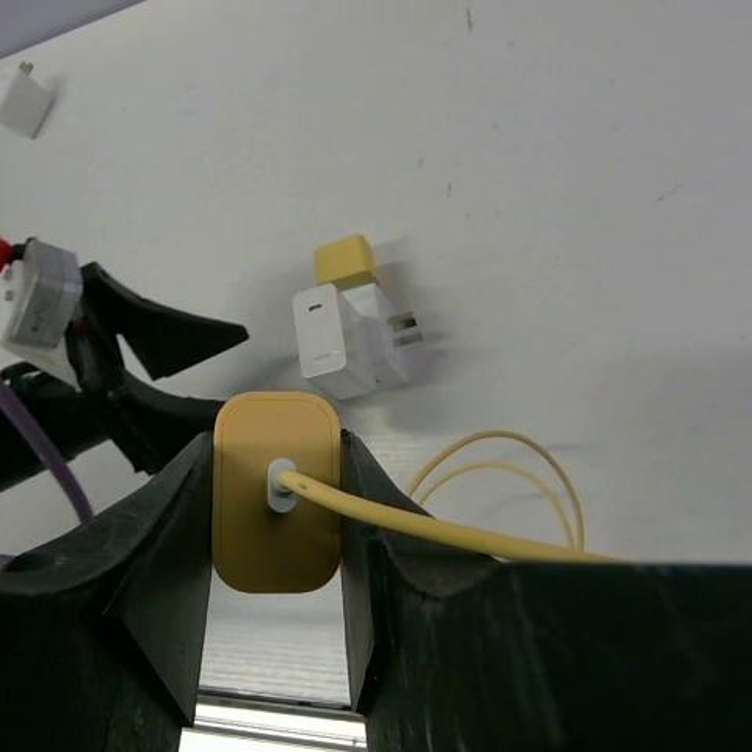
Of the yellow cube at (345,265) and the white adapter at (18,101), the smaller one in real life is the yellow cube.
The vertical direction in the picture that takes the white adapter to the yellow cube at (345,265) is down.
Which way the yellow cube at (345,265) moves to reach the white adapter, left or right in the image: left.
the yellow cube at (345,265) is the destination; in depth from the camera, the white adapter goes closer
